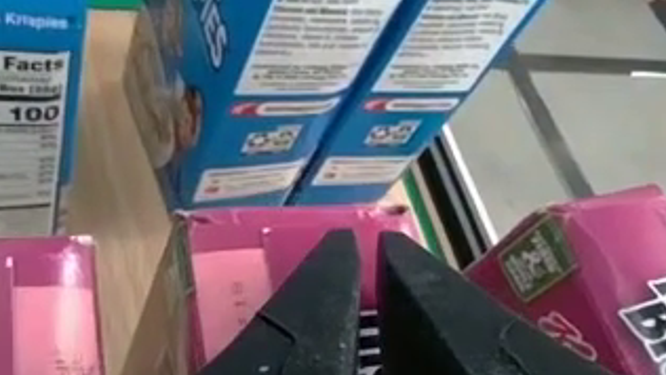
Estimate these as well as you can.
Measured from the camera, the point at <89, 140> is 24.7cm away.
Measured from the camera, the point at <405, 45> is 19.0cm away.
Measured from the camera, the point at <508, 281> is 14.8cm away.
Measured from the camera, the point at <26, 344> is 8.6cm away.
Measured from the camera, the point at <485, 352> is 6.9cm away.
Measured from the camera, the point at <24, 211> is 18.9cm away.
